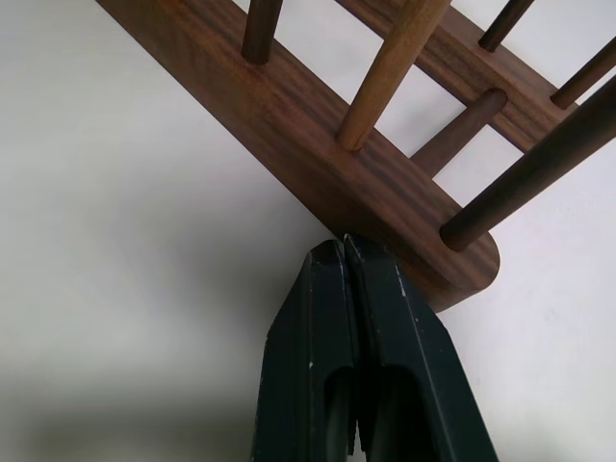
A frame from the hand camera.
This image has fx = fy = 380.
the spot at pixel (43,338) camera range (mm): 83
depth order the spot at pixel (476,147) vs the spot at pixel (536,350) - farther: spot at pixel (476,147)
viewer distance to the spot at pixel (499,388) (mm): 99
